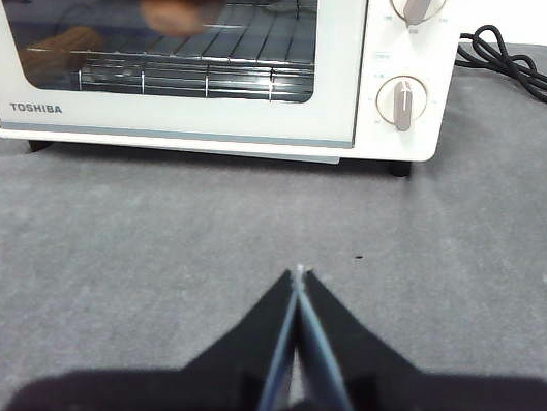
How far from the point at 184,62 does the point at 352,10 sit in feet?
0.42

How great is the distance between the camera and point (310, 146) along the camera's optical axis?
0.37 meters

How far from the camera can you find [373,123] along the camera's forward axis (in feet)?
1.15

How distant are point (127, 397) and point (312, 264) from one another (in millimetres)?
258

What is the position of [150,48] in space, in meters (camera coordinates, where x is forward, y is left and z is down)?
(0.343, 0.089, -0.115)

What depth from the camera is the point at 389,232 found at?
0.34 m

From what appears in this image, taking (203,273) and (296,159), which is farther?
(296,159)

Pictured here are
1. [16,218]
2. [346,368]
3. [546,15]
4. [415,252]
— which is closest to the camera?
[346,368]

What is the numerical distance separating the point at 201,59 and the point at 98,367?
21.5 centimetres

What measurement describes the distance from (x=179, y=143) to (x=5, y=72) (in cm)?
13.7

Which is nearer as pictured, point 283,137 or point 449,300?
point 449,300

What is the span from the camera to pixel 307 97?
0.35 meters

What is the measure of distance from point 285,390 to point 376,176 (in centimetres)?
30.9

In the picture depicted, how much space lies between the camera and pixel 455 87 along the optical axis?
56.3 centimetres

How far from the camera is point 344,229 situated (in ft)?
1.11

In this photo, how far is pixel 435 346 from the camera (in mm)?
257

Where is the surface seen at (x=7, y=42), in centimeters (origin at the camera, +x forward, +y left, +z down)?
(34.9, 19.3, -11.9)

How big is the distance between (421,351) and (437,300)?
0.04m

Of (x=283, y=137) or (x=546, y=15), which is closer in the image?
(x=283, y=137)

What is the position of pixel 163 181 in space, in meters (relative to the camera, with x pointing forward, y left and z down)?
(0.386, 0.089, -0.020)

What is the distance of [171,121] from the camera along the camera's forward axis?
37.1cm

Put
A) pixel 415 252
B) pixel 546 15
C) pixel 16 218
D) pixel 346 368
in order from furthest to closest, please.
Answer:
pixel 546 15 > pixel 16 218 > pixel 415 252 > pixel 346 368

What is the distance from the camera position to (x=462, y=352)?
0.25m
